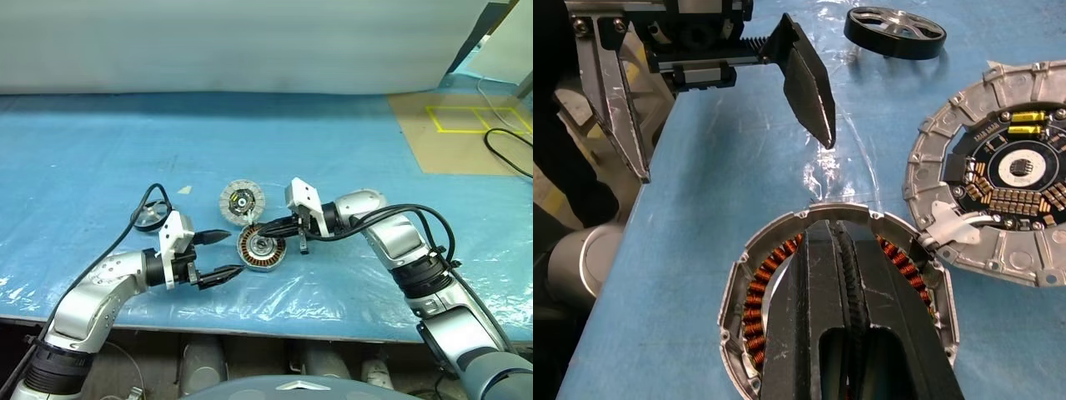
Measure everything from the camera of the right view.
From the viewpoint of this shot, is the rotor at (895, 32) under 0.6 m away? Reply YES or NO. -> YES
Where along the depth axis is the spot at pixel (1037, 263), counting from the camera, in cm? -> 11.3 cm
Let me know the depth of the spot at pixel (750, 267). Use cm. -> 14.9 cm
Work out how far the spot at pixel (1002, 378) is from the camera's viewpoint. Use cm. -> 13.4 cm
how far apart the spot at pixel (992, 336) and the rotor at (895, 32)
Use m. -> 0.225 m
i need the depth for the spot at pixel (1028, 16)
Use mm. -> 283 mm
